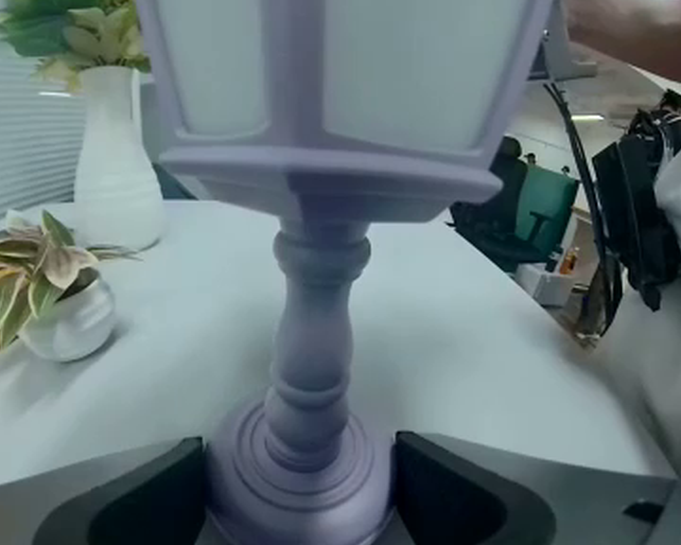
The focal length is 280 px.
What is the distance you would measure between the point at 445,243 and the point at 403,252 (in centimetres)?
10.1

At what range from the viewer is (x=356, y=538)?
0.220 ft

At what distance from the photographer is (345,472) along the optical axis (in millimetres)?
77

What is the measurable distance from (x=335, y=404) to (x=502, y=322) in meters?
0.21

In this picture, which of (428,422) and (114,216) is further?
(114,216)

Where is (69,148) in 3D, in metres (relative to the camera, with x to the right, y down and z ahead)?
(-0.828, -0.413, 0.628)

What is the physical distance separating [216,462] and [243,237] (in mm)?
302

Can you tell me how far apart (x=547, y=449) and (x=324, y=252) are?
6.34 inches

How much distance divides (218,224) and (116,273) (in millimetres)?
186

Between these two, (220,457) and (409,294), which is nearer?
(220,457)

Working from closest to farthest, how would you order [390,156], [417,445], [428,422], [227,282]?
[390,156] → [417,445] → [428,422] → [227,282]

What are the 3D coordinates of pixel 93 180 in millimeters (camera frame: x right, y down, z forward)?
(-249, -101, 225)

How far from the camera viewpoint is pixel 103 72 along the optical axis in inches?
7.78

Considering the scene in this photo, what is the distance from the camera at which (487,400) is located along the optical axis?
0.15 meters

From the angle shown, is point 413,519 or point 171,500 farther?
point 413,519

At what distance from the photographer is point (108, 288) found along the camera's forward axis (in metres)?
0.14

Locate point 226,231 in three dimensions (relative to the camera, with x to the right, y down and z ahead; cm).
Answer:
(-15.3, -5.7, 36.3)

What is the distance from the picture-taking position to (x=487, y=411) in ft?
0.46

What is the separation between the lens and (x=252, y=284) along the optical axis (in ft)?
0.77

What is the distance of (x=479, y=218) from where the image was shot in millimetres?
2226

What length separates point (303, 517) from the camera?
0.213 ft

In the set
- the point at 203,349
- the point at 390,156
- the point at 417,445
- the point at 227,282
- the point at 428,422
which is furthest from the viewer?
the point at 227,282

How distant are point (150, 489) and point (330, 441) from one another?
0.184 feet
